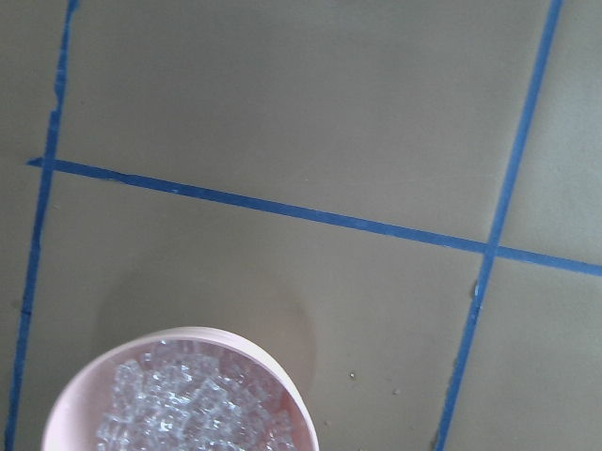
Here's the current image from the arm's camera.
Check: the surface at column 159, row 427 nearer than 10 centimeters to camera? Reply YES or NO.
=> NO
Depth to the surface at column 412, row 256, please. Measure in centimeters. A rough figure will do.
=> Approximately 40 centimeters.
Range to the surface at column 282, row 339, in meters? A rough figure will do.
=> 0.41 meters, roughly.
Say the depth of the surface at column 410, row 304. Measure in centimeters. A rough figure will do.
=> Looks like 41 centimeters.
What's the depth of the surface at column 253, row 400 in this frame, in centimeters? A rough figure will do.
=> The surface at column 253, row 400 sits about 37 centimeters away.
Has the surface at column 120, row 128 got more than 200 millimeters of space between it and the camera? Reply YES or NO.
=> YES
